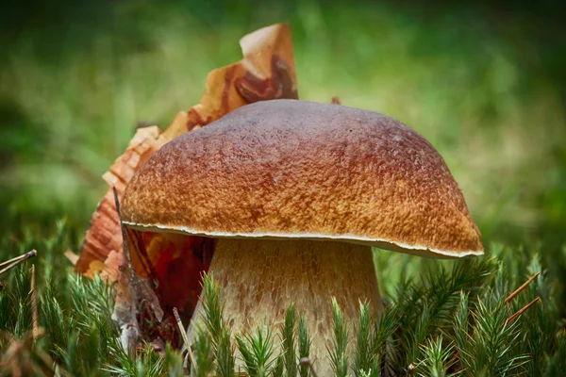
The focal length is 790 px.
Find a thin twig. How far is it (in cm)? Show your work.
Position in the image: (34, 305)
Edges: (32, 265), (35, 339)
Size in pixels = sqrt((35 - 32)^2 + (339 - 265)^2) = 74 px
Physical size ≈ 2.5 cm
Distance = focal length * physical size / size in pixels = 790 * 2.5 / 74 = 26.7 cm
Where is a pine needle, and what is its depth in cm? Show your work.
Position in the image: (184, 337)
Edges: (174, 307), (194, 368)
Size in pixels = sqrt((194 - 174)^2 + (368 - 307)^2) = 64 px
Physical size ≈ 2.2 cm
Distance = focal length * physical size / size in pixels = 790 * 2.2 / 64 = 27.2 cm
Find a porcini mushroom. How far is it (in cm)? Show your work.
Position in the image: (303, 207)
Edges: (124, 199), (467, 213)
Size in pixels = sqrt((467 - 124)^2 + (213 - 199)^2) = 343 px
Physical size ≈ 12.1 cm
Distance = focal length * physical size / size in pixels = 790 * 12.1 / 343 = 27.9 cm
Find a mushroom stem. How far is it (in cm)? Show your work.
Position in the image: (291, 282)
Edges: (209, 272), (377, 289)
Size in pixels = sqrt((377 - 209)^2 + (289 - 272)^2) = 169 px
Physical size ≈ 6.4 cm
Distance = focal length * physical size / size in pixels = 790 * 6.4 / 169 = 29.9 cm
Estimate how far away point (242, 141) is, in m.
0.279
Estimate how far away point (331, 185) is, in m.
0.269
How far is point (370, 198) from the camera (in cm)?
26.9
